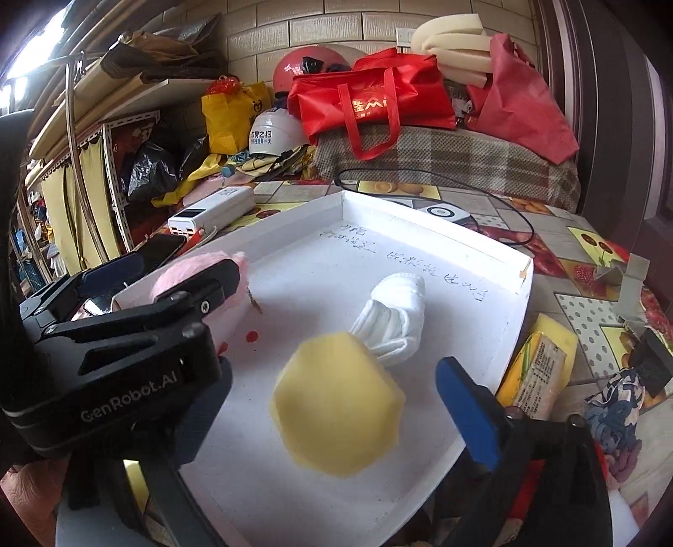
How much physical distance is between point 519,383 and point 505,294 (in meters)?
0.146

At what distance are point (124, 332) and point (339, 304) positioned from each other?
163 millimetres

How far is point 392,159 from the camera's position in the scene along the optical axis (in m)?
0.558

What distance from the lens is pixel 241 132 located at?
67.5 cm

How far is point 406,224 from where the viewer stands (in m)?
0.276

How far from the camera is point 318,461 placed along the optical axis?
93mm

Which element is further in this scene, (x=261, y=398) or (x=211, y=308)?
(x=261, y=398)

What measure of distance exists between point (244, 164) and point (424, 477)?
81.5 cm

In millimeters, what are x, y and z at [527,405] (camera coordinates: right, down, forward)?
(86, 53, 82)

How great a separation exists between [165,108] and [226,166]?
0.570m

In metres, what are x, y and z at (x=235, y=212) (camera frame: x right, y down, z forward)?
(-0.155, -0.115, 0.378)

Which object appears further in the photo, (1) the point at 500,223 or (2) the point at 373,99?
(2) the point at 373,99

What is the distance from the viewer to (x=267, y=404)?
0.464 feet

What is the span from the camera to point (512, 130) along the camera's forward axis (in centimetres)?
42.2

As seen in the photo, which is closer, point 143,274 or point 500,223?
point 143,274

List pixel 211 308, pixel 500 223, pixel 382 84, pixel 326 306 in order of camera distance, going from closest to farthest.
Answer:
1. pixel 211 308
2. pixel 326 306
3. pixel 500 223
4. pixel 382 84

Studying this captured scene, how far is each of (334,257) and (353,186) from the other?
10.30 inches

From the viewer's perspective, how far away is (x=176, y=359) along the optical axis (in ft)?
0.198

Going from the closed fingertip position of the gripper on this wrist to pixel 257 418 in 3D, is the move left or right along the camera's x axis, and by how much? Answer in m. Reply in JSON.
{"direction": "left", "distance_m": 0.046}

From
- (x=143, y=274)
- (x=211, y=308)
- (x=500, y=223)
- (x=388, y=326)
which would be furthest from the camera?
(x=500, y=223)

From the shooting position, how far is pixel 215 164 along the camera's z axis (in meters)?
0.698

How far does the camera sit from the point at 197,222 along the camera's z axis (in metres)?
0.311

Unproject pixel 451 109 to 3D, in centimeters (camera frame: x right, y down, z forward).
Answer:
(28.9, -43.1, 48.0)

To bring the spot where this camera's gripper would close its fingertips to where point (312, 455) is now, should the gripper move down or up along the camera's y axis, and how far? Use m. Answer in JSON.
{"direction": "down", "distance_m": 0.036}

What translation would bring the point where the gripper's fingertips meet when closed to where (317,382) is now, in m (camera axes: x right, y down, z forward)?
(-0.008, 0.005, -0.023)

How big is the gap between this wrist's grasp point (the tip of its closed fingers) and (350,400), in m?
0.031

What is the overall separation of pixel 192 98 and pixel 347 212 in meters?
0.964
